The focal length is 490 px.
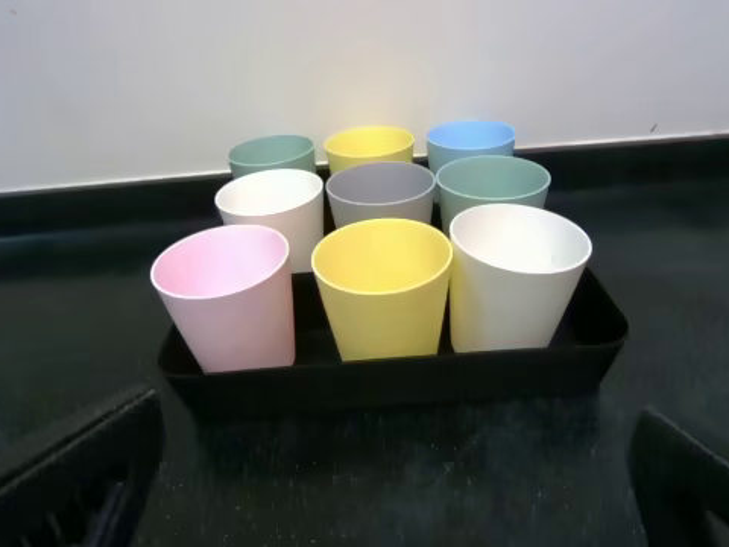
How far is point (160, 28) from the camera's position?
42.5 centimetres

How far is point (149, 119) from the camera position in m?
0.47

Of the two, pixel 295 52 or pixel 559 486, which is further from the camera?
pixel 295 52

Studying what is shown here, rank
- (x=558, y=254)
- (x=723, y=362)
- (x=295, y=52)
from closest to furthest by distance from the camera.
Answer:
1. (x=558, y=254)
2. (x=723, y=362)
3. (x=295, y=52)

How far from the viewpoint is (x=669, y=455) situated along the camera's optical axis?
0.08 metres

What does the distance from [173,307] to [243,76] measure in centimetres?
28.1

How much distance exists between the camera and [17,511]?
6.3 centimetres

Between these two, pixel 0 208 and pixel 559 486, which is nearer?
pixel 559 486

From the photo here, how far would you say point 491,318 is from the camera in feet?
0.82

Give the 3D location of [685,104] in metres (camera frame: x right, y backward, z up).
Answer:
(0.309, -0.466, 0.163)

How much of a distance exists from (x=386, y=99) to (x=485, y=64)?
94 millimetres

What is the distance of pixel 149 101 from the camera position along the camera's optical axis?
1.503 feet

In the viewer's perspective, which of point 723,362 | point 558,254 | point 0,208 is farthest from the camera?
point 0,208

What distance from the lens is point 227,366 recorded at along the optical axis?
265mm

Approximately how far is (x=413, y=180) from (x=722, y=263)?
247 millimetres

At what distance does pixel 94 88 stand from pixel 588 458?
1.614 feet

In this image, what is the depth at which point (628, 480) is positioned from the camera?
0.23 m

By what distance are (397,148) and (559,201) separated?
0.18m

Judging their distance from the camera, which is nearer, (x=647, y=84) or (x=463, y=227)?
(x=463, y=227)

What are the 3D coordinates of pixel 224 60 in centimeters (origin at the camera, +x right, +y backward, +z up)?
(-12.4, -43.7, 19.0)

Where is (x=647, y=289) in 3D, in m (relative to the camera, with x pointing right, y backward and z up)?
(0.206, -0.353, -0.012)

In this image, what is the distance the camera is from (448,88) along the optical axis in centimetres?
45.2

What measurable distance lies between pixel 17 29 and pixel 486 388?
486 mm
